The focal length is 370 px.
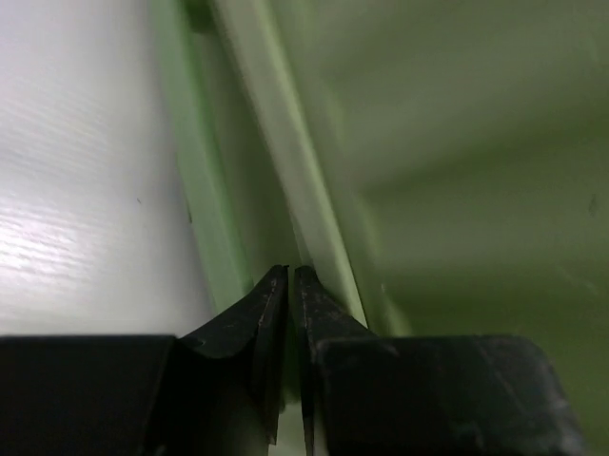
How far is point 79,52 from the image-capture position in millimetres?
210

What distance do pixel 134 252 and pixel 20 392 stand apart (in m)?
0.194

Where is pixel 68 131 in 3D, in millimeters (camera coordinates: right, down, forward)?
(-131, -56, 201)

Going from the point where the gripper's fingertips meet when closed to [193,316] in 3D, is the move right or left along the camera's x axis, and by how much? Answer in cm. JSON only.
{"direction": "left", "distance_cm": 6.3}

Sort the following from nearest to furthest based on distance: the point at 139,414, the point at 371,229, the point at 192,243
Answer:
the point at 139,414
the point at 371,229
the point at 192,243

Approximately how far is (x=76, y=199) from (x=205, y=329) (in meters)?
0.156

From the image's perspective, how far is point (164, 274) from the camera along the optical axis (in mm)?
218

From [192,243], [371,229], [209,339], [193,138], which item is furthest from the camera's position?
[192,243]

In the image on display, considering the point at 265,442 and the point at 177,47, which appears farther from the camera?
the point at 177,47

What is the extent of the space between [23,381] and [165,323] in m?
0.195

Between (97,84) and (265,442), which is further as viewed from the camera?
(97,84)

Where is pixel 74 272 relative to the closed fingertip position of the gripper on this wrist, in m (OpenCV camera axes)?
(-0.116, 0.004, 0.043)

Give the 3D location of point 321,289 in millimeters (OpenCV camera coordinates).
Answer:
(4, 17, 116)

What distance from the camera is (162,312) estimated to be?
0.703 feet

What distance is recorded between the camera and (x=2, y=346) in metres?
0.034

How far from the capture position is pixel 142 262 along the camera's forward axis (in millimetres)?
212

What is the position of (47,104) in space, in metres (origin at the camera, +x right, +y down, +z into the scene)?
(-0.140, -0.069, 0.197)

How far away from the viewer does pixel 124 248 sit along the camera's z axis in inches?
8.18

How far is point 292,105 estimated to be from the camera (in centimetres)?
12.4

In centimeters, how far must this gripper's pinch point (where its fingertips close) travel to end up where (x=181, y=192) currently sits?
11.7

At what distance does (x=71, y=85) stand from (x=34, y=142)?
3.9cm

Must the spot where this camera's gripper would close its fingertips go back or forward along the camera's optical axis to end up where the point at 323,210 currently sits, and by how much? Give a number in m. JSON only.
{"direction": "back", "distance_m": 0.027}

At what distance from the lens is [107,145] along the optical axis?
212 millimetres

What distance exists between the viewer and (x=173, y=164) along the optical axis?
231 millimetres

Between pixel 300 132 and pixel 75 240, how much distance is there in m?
0.145

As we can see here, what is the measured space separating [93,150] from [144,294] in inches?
3.39

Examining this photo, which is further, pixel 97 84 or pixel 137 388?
pixel 97 84
